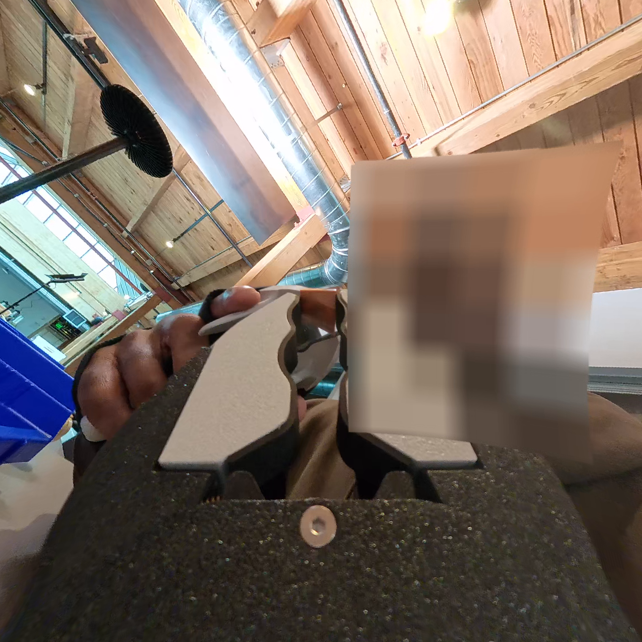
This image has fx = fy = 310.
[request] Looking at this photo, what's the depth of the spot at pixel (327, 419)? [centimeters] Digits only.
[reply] 38.0
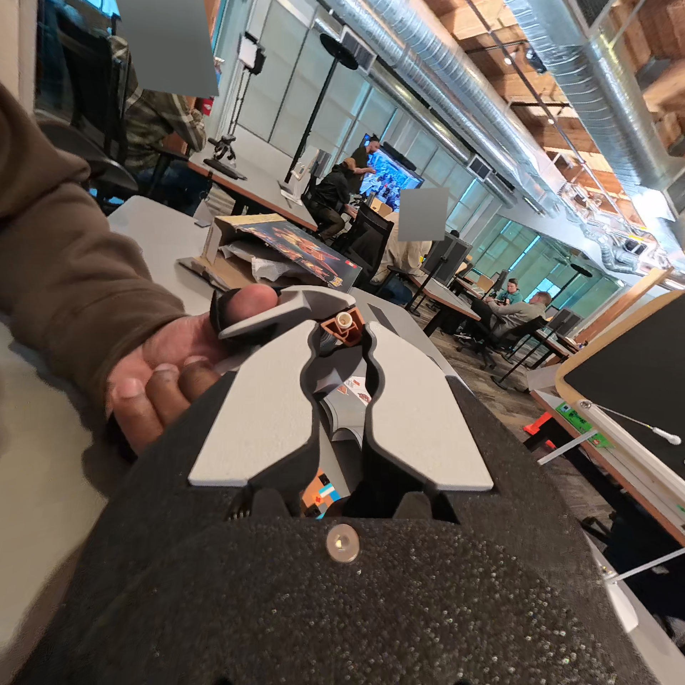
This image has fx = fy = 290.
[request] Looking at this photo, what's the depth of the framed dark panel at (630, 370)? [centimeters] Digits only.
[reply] 41.3
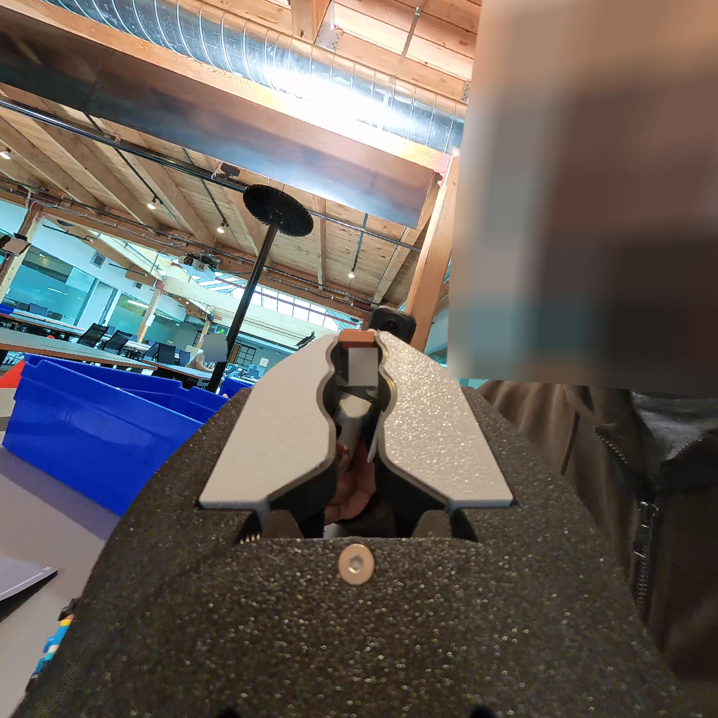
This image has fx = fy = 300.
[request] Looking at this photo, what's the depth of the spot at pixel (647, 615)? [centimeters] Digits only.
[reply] 17.4
